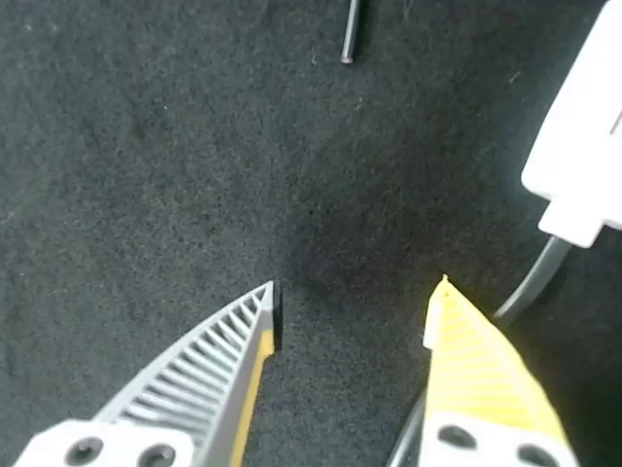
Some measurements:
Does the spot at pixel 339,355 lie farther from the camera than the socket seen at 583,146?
yep
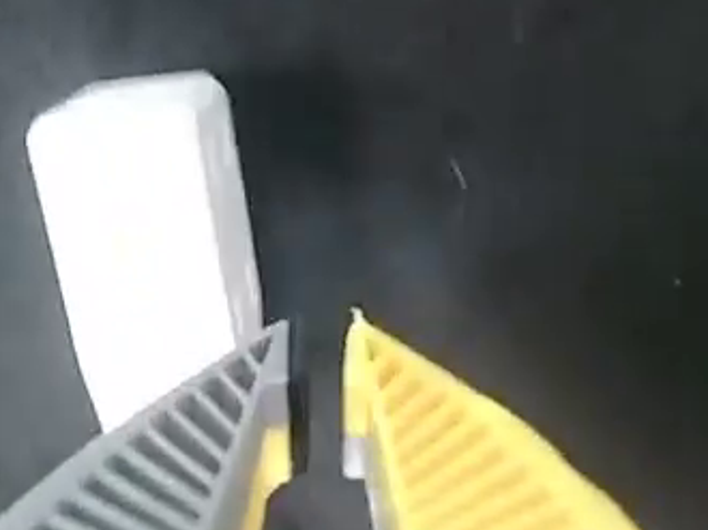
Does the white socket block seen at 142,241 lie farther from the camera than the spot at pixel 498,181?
nope
